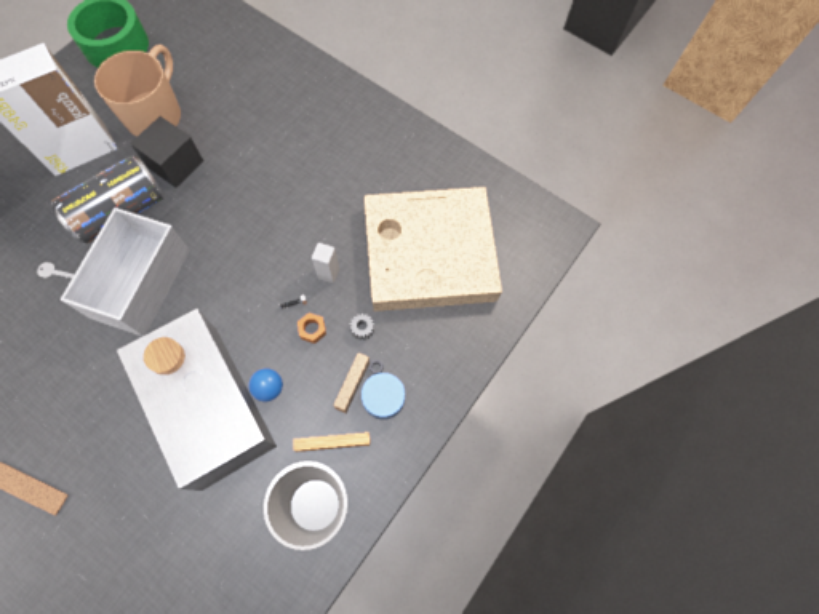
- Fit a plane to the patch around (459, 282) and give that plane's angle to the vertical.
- 90 degrees
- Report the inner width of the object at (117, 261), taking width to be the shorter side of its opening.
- 7.2 centimetres
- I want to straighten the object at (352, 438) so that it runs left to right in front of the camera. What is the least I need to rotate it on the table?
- 5 degrees
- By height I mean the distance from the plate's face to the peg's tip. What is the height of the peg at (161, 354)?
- 1.4 centimetres
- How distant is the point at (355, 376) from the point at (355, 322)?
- 7.4 centimetres
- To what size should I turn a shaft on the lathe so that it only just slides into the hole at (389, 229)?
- 3.2 centimetres
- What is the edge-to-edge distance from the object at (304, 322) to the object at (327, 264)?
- 5.3 centimetres
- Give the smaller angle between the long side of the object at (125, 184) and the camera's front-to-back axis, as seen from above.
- 48 degrees
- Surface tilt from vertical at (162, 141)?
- 90 degrees
